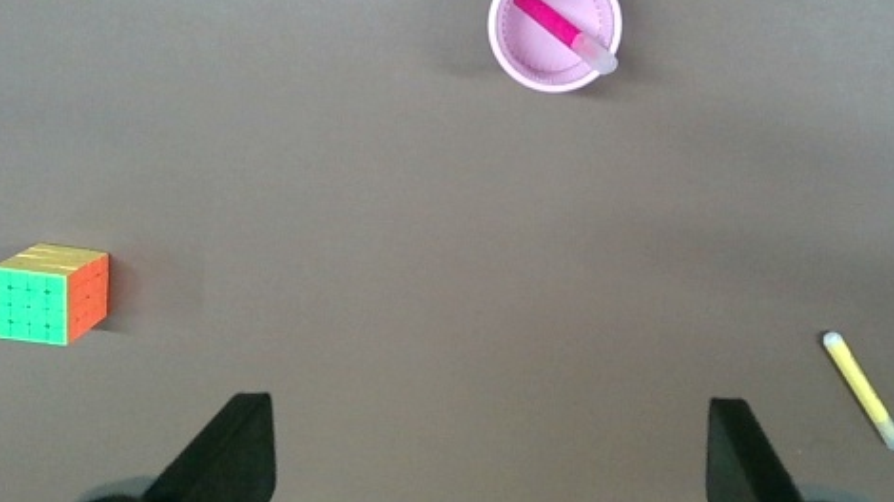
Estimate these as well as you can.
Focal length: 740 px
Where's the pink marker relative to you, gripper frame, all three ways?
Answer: right by 0.007 m, up by 0.147 m, forward by 0.403 m
